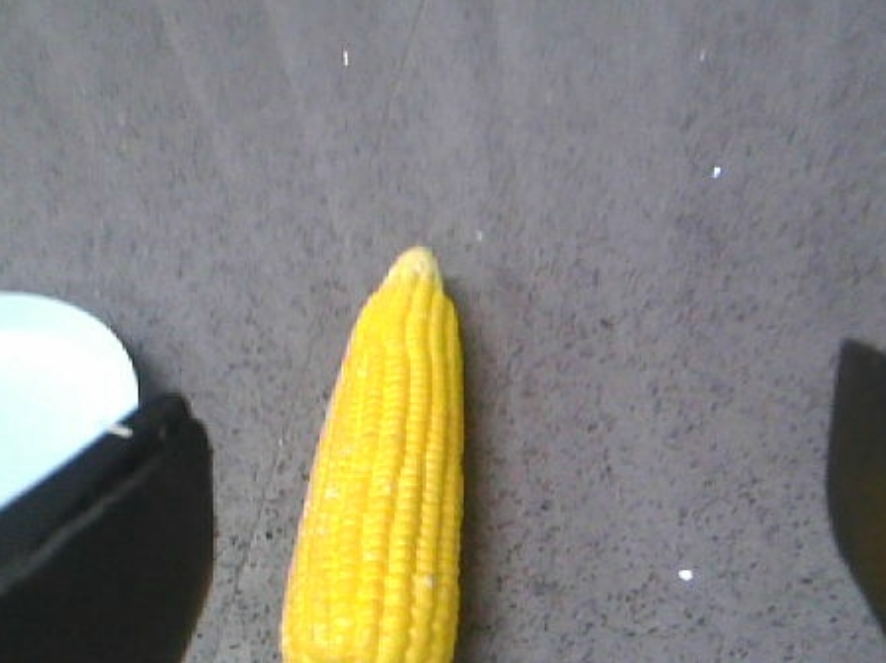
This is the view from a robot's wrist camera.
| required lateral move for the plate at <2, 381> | left |
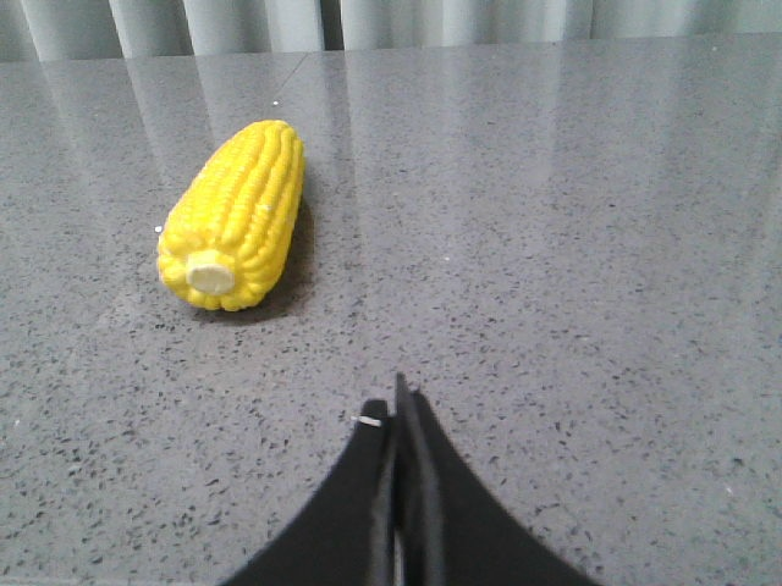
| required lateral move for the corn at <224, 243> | left |
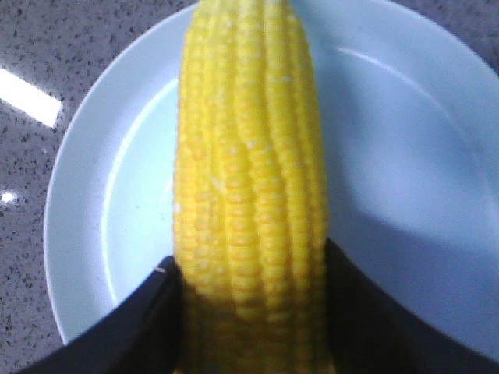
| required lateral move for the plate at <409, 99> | right |
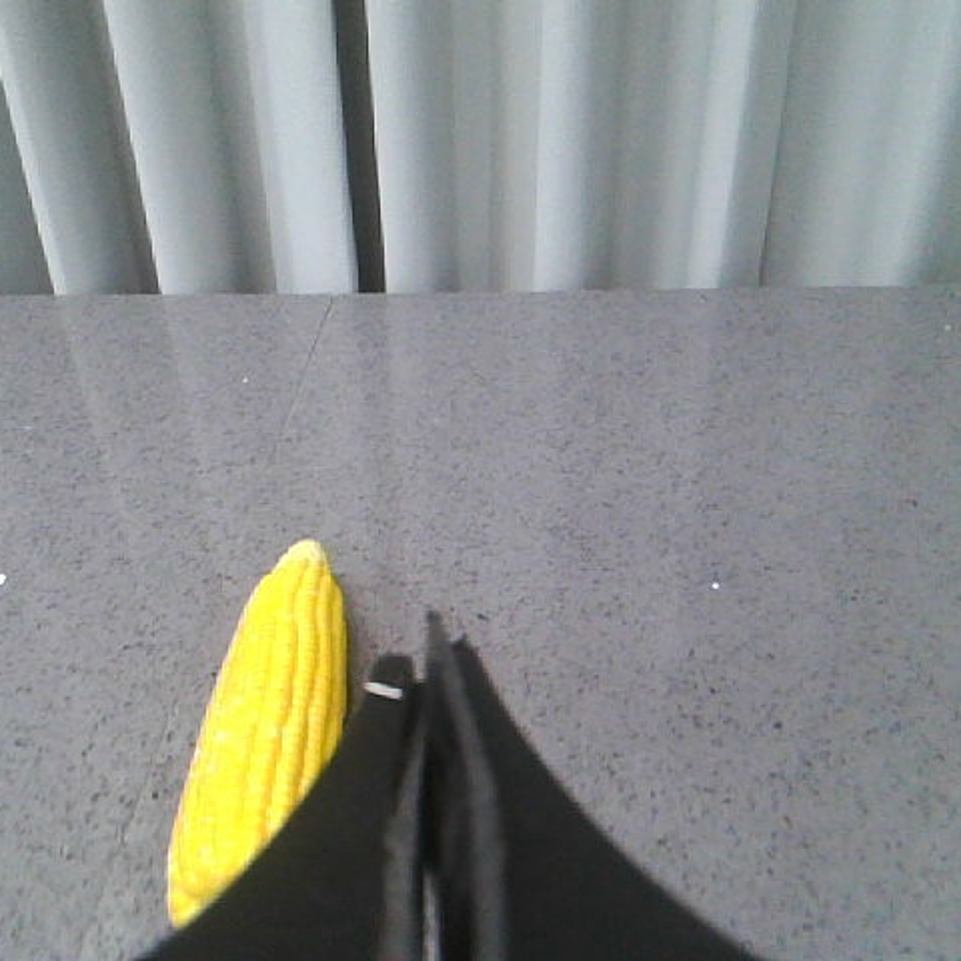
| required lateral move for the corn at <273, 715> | left |
